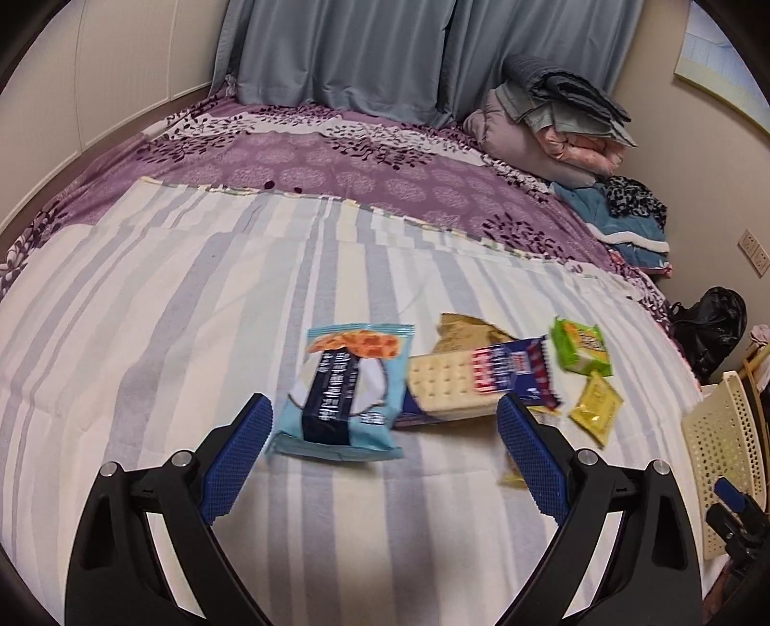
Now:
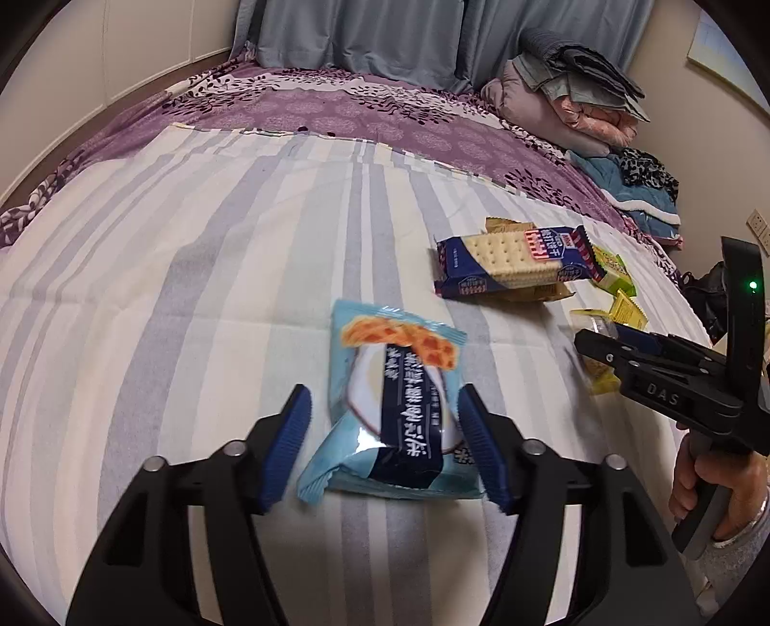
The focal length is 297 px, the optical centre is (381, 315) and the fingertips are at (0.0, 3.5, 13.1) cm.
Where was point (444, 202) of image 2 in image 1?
[400, 289]
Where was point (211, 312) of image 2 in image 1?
[156, 445]
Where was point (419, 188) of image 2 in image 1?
[375, 271]
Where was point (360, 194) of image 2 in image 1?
[306, 289]
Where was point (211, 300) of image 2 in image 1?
[155, 432]
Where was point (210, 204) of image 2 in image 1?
[155, 309]
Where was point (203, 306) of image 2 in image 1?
[149, 438]
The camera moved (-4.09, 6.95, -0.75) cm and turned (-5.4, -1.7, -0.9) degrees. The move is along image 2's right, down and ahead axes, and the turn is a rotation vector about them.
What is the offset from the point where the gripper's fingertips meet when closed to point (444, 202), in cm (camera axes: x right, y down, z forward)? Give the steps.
Same point in image 1: (400, 289)
Lens distortion: too large to triangulate
Depth ≈ 30.4 cm
Right of the camera ≈ 6.9 cm
Down from the camera ≈ -12.5 cm
Offset = (right, down, depth) - fingertips = (6.9, -12.5, 30.4) - (0.0, 3.5, 13.1) = (6.9, -16.0, 17.3) cm
Is that point where the fingertips would close? no
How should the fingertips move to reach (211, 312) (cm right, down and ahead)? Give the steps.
Same point in image 1: (156, 445)
Lens distortion: too large to triangulate
Depth ≈ 15.3 cm
Right of the camera ≈ -10.0 cm
Down from the camera ≈ -0.2 cm
Offset = (right, down, depth) - fingertips = (-10.0, -0.2, 15.3) - (0.0, 3.5, 13.1) = (-10.0, -3.7, 2.2) cm
Is that point where the fingertips would close? no
